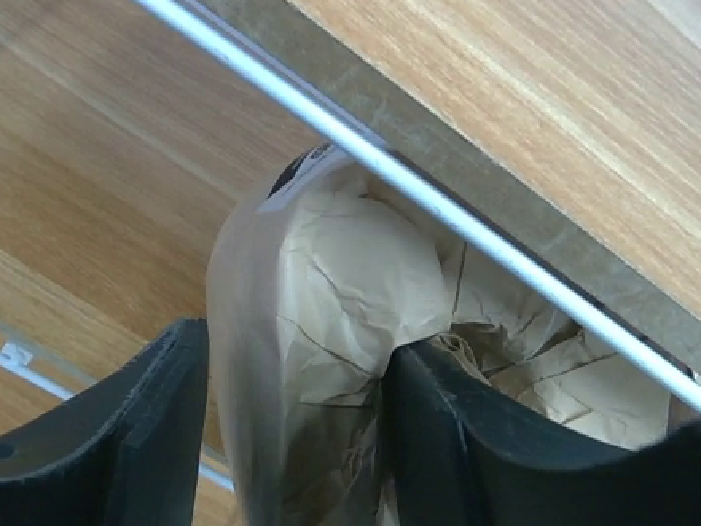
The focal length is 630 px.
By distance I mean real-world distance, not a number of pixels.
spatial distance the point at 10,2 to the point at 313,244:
217 mm
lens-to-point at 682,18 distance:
167 mm
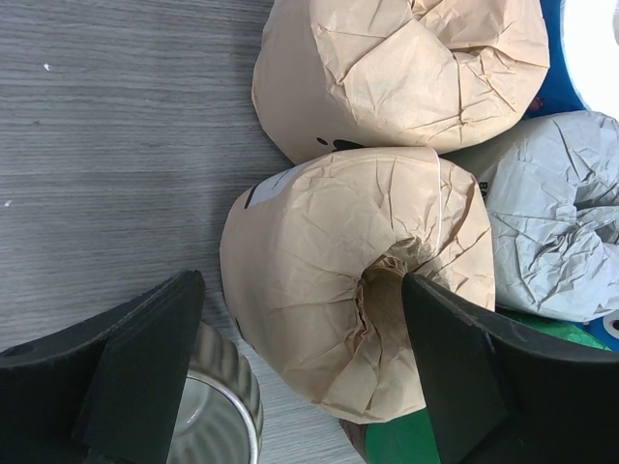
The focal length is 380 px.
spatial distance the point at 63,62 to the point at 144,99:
41 mm
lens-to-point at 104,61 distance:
201 mm
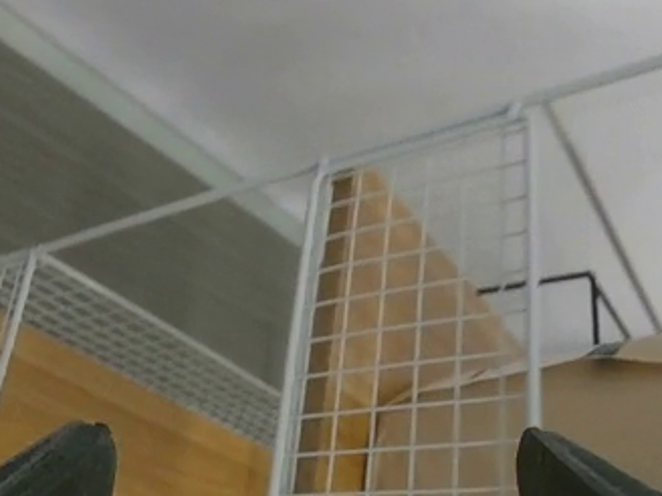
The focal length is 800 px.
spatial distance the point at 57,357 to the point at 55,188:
107 mm
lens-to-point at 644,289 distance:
860 mm
